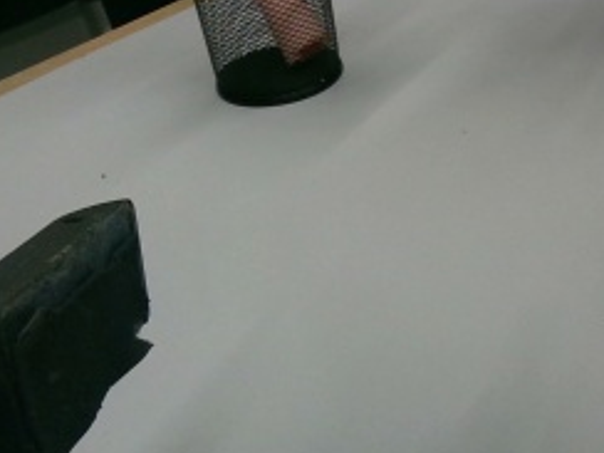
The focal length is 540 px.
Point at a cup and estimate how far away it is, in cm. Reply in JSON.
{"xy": [268, 28], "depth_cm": 30.3}
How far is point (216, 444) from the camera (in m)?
0.158
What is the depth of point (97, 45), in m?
0.495
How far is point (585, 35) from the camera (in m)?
0.351
